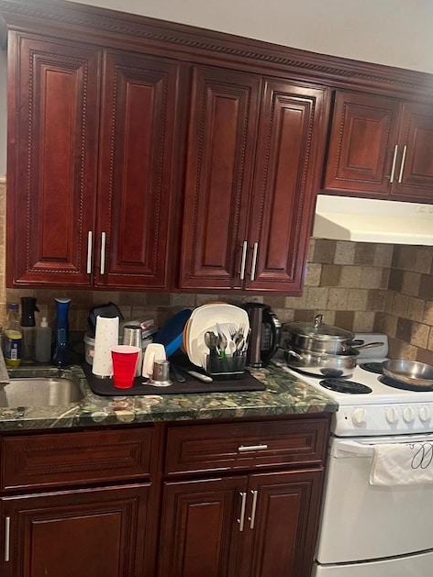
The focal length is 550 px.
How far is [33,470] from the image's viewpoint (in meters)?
1.80

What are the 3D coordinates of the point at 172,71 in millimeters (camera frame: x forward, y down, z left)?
(2122, -811, 163)

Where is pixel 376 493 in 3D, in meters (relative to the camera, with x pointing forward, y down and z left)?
(2.23, 0.84, -0.66)

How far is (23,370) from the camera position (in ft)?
7.25

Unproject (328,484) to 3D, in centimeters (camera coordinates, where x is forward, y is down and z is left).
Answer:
(219, 79, -45)

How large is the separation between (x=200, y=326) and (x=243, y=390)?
1.13 ft

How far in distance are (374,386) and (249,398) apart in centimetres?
63

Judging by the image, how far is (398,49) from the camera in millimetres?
2124

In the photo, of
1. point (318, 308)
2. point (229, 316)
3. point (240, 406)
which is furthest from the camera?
point (318, 308)

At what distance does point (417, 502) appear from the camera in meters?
2.31

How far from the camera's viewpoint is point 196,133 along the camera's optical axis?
7.18 ft

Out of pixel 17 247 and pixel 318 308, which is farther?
pixel 318 308

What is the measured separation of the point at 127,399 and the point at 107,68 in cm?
120

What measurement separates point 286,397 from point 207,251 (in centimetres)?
67

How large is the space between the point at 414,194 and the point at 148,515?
1.81 m

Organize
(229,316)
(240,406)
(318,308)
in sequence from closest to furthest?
(240,406)
(229,316)
(318,308)

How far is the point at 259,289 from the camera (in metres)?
2.38

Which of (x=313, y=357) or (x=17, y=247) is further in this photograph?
(x=313, y=357)

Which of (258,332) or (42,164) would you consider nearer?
(42,164)

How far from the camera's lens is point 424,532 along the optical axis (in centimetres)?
235

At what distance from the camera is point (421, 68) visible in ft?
7.62

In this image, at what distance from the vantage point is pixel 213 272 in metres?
2.30

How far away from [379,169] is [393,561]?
5.60 feet
